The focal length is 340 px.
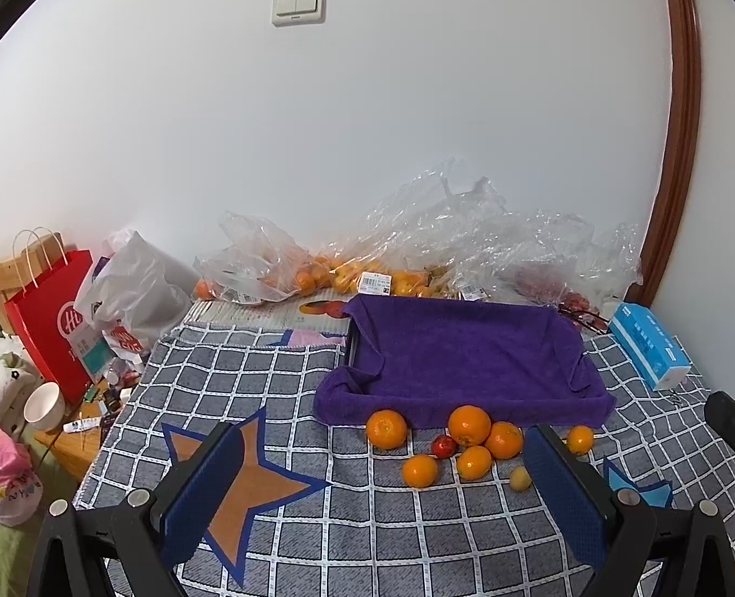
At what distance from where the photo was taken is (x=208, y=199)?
58.3 centimetres

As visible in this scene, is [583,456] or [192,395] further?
[192,395]

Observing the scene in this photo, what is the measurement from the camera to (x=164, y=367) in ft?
1.31

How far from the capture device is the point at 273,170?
56.0cm

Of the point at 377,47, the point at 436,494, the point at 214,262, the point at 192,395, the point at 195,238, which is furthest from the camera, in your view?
the point at 195,238

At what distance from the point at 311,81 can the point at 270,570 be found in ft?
2.13

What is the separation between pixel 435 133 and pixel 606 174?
37.0cm

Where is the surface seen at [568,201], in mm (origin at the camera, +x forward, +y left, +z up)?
(566, -398, 205)

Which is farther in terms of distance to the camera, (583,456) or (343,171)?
(343,171)

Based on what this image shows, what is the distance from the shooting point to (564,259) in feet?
1.49

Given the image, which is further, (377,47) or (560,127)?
(560,127)

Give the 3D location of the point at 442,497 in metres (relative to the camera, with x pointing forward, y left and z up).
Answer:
(0.265, -0.068, -0.182)

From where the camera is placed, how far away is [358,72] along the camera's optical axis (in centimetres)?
47.0

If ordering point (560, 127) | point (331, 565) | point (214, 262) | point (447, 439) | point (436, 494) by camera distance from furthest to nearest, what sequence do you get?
1. point (560, 127)
2. point (214, 262)
3. point (447, 439)
4. point (436, 494)
5. point (331, 565)

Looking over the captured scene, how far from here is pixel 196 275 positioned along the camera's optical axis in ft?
2.17

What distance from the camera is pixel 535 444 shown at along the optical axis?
3.63 inches

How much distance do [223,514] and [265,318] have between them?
31.2 cm

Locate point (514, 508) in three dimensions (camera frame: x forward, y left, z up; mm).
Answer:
(249, -139, -196)

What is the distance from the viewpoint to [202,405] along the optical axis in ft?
1.16

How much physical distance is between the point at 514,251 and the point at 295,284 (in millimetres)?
355

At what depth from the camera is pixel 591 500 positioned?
0.06 meters

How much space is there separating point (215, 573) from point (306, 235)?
1.818ft

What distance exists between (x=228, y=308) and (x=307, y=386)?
9.30 inches
